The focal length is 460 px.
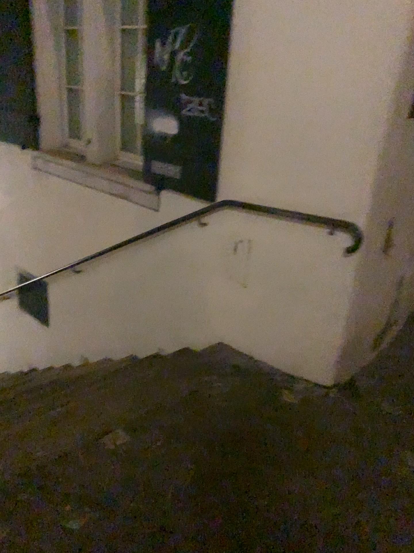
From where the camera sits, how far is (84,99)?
3713 mm

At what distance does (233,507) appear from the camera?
163cm

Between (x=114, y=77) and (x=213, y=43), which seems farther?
(x=114, y=77)

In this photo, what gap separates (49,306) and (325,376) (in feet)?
9.86

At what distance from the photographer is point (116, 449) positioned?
1885 millimetres

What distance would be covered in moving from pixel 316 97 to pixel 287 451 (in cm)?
154

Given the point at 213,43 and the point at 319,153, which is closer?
the point at 319,153

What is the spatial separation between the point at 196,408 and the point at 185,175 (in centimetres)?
132

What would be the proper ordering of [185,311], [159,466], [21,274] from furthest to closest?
[21,274], [185,311], [159,466]

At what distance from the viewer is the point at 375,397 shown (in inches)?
89.4

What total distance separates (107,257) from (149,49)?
1540 mm

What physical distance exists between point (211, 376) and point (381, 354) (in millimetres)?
986

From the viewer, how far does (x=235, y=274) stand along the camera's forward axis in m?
2.65

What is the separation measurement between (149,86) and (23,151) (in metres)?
1.76

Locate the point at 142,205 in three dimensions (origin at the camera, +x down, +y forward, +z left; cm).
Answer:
(-44, 312, 44)

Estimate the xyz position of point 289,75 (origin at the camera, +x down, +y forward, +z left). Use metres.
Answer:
(-0.90, 2.13, -0.38)

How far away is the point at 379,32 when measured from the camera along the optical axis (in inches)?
71.3

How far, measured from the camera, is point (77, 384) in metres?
2.96

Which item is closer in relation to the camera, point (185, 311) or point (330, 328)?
point (330, 328)

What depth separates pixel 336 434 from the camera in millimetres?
2018

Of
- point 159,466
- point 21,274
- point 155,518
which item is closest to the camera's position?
point 155,518

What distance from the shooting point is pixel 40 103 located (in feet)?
11.9

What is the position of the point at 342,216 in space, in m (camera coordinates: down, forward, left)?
(-0.25, 2.11, -0.63)
